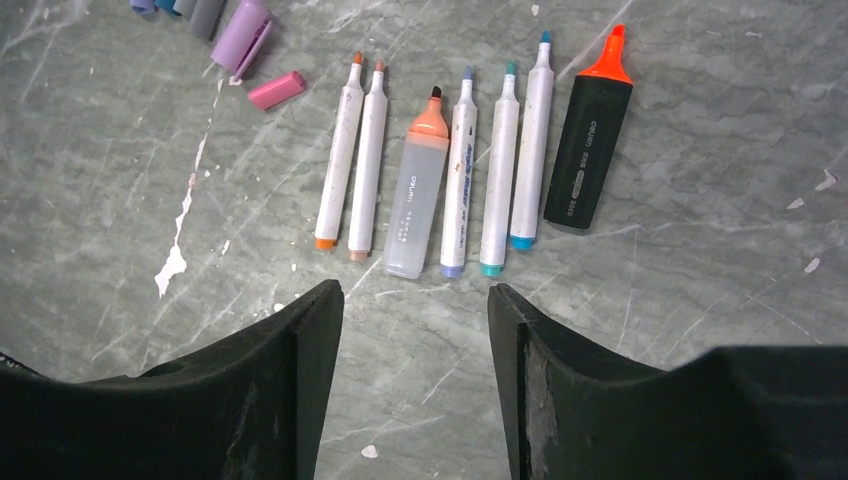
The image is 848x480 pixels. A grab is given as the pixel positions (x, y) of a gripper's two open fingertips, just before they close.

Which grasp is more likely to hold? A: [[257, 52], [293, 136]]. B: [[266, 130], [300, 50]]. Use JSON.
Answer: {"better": "A", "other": "slips"}

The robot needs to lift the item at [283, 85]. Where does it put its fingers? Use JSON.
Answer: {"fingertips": [[269, 65], [290, 118]]}

